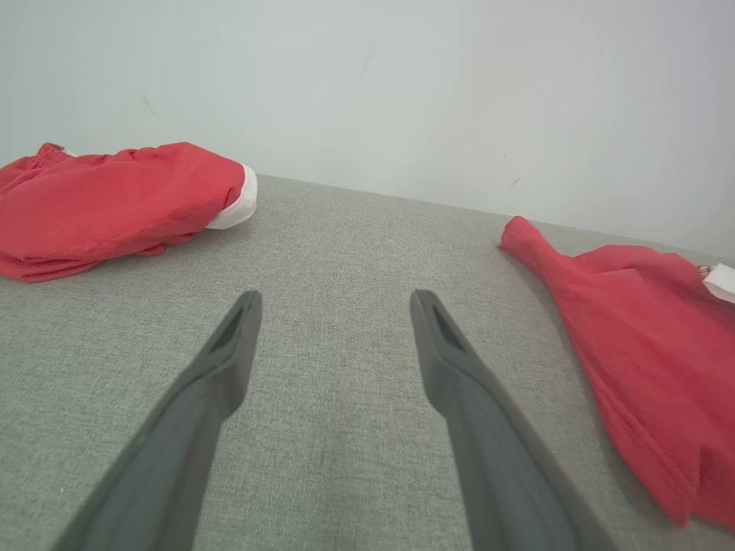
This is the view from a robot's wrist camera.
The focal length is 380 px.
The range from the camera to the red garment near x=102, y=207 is 22.3 cm.
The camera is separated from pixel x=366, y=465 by 16.6 cm.
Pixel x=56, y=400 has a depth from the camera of 15.9 cm.
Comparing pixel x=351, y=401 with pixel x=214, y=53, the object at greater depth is pixel x=214, y=53.
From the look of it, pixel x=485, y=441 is 6.8 cm from the camera.
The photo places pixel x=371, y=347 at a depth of 22.0 cm.
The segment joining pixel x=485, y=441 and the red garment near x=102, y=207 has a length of 25.8 cm.
